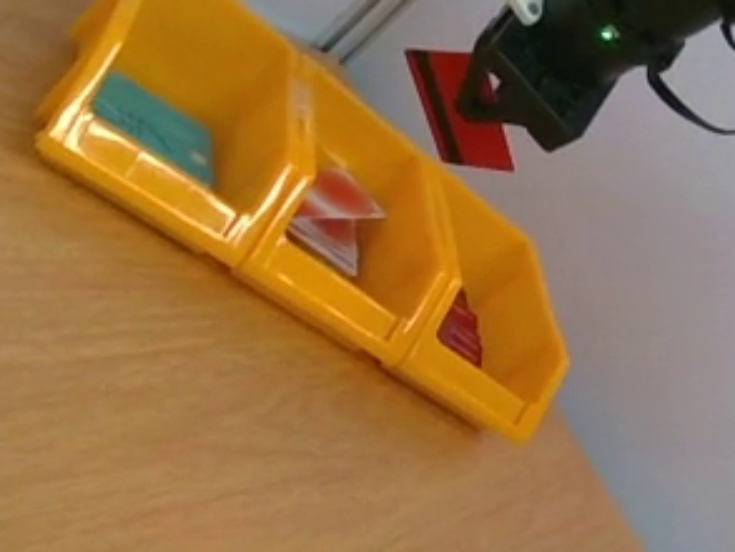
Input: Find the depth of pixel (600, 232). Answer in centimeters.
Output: 82.7
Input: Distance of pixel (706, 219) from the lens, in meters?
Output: 0.780
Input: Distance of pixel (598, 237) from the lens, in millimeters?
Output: 829
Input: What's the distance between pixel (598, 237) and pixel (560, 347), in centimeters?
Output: 18.9
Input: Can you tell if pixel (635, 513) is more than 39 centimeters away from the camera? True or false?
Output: True.
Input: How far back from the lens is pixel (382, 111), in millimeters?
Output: 953
